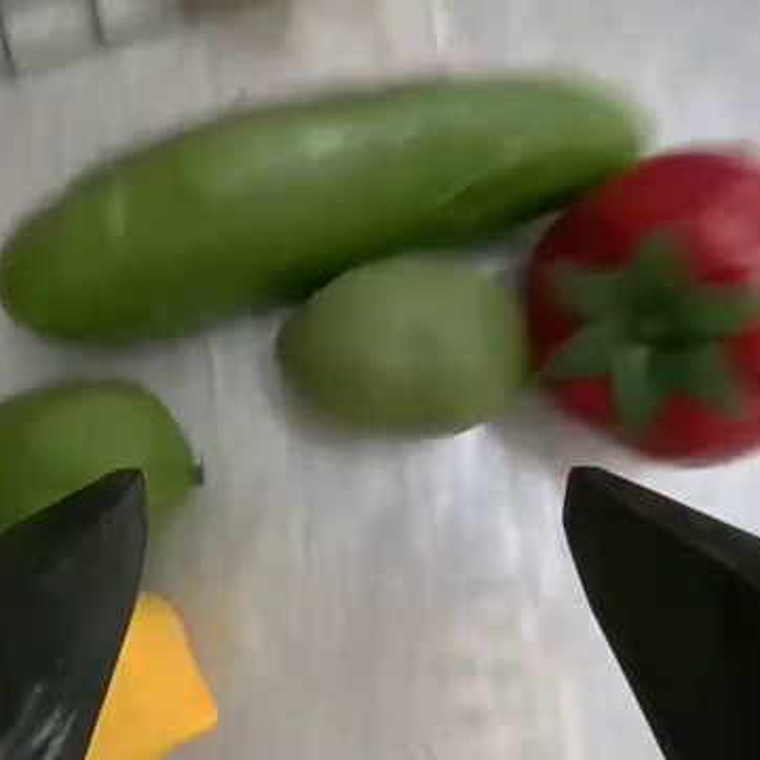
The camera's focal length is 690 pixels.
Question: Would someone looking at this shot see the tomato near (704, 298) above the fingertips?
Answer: Yes.

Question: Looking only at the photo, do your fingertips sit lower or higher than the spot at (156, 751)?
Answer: In the photo, the fingertips appear higher than the spot at (156, 751).

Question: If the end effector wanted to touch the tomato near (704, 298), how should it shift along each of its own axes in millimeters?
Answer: Move 70 mm right, 24 mm up and 36 mm forward.

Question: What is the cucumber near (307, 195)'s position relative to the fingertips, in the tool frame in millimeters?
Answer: 7 mm left, 41 mm up and 68 mm forward.

